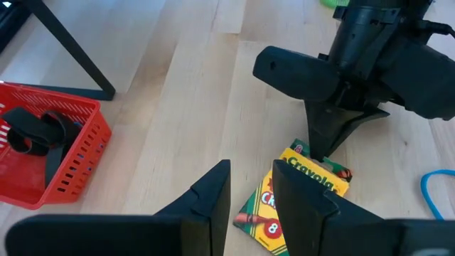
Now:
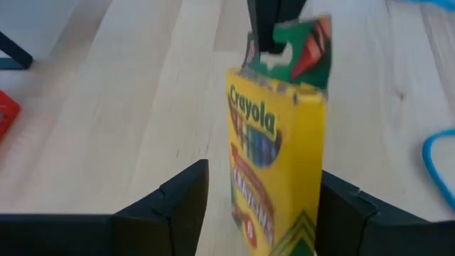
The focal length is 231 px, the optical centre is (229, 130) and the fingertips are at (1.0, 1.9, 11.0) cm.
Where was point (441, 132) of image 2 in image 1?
[434, 172]
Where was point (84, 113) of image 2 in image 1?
[167, 141]
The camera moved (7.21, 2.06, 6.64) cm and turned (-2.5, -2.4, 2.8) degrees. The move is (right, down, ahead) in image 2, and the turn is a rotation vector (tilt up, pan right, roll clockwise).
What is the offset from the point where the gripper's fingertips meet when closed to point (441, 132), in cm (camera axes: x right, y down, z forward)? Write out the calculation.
Same point in image 1: (434, 172)
Lens distortion: small, but there's too little parallax to triangulate reliably
Estimated depth ≈ 16.1 cm
Right of the camera ≈ 15.0 cm
Down from the camera ≈ 0.2 cm
Offset = (right, down, depth) - fingertips = (15.0, 0.2, 16.1) - (1.0, 1.9, 11.0) = (14.0, -1.7, 5.1) cm
Between the fingers? no
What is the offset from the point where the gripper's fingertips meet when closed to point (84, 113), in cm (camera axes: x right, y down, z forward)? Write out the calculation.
Same point in image 1: (167, 141)
Lens distortion: small
With the camera's turn undone = (167, 141) rotated by (2.5, 2.4, -2.8) degrees = (178, 134)
Disparity in x = 178 - 84 = 94 px
Pixels from centre = 178 - 229 = -51 px
Depth = (focal length * move right - pixels from centre * move ahead) / disparity = (231 * 7.21 - (-51) * 6.64) / 94 = (1665.51 - (-338.64)) / 94 = 2004.15 / 94 = 21.3 cm
Right of the camera ≈ -13.5 cm
Down from the camera ≈ -1.6 cm
Offset = (right, down, depth) - fingertips = (-13.5, -1.6, 21.3) - (1.0, 1.9, 11.0) = (-14.5, -3.5, 10.3) cm
Between the fingers? no
